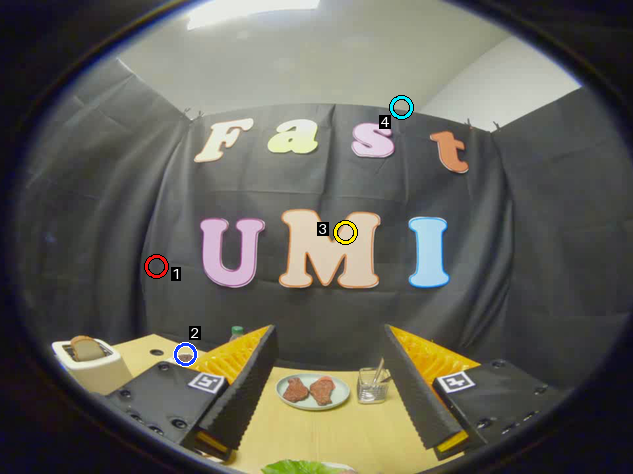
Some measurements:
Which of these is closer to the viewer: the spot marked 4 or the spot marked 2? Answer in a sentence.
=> From the camera's viewpoint, the closer of the spot marked 4 and the spot marked 2 is the spot marked 2.
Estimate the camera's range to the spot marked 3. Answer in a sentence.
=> The distance from the camera to the spot marked 3 is 79.9 cm.
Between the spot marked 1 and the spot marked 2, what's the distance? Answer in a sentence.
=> The real-world distance between the spot marked 1 and the spot marked 2 is approximately 48.7 cm.
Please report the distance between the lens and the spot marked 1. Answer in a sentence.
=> Looking through the camera, the spot marked 1 is about 79.3 cm away.
